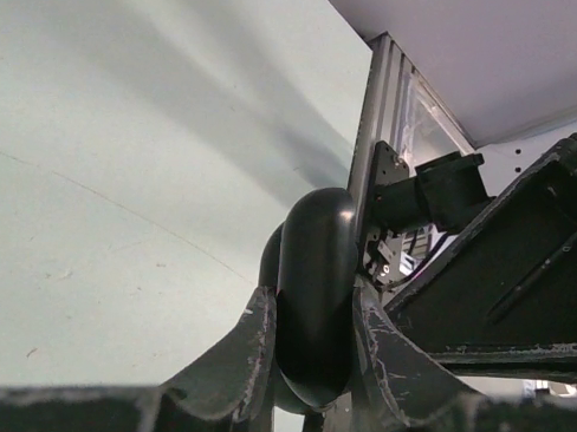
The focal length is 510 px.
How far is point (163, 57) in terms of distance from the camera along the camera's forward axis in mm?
465

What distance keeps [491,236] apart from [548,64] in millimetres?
746

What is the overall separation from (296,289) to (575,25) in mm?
765

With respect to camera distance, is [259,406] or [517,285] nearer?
[259,406]

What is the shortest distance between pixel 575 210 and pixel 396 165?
1.757 ft

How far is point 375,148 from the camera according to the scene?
0.665 meters

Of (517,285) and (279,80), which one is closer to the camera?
(517,285)

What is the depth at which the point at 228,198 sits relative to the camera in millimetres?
475

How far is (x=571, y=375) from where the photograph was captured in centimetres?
15.3

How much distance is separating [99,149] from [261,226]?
164mm

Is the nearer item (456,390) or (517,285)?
(456,390)

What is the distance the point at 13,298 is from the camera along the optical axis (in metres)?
0.327

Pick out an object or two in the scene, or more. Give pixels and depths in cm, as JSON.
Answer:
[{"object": "black rounded charging case", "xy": [318, 268], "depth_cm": 13.9}]

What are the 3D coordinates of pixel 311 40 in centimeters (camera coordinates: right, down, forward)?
(3.0, -21.9, 64.1)

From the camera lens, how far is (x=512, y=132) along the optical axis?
90.2 centimetres

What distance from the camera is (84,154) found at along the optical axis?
388 millimetres

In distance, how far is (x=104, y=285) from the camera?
14.57 inches

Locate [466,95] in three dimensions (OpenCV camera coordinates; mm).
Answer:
(305, -207, 856)
